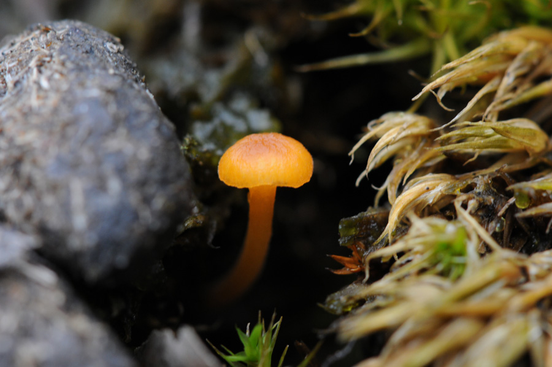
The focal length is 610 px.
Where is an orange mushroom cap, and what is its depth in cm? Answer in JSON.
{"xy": [266, 162], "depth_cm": 5.9}
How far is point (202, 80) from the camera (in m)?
0.088
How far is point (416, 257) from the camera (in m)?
0.054
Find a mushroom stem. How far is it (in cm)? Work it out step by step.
Position in the image: (249, 248)
Endpoints: (227, 303), (272, 186)
Size in the image = √((272 - 227)² + (303 - 186)²) = 125 px
True size ≈ 1.5 cm
Distance from the camera = focal length × true size / size in the image = 610 × 1.5 / 125 = 7.3 cm
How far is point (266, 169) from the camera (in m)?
0.059
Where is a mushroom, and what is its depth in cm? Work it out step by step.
Position in the image: (262, 184)
Endpoints: (230, 302), (276, 132)
Size in the image = √((276 - 230)² + (302 - 132)²) = 176 px
True size ≈ 1.8 cm
Distance from the camera = focal length × true size / size in the image = 610 × 1.8 / 176 = 6.2 cm
